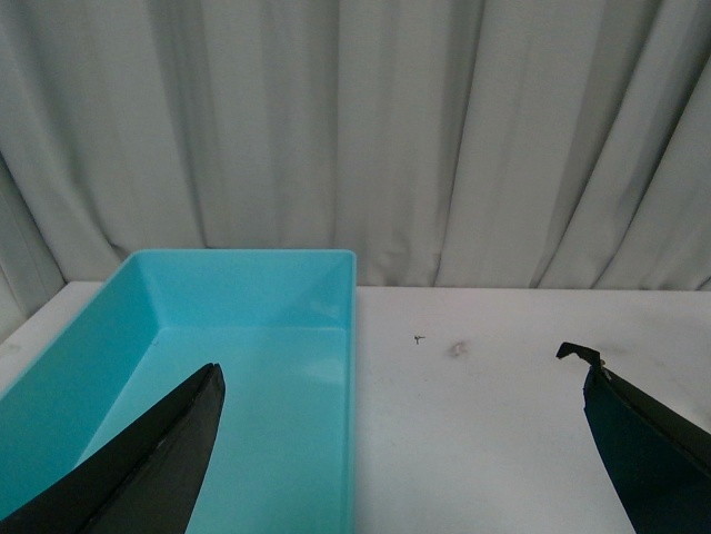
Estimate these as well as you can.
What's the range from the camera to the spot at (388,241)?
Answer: About 56.1 cm from the camera.
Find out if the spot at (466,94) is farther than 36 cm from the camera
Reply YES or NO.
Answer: YES
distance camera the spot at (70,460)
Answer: Estimated at 36.4 cm.
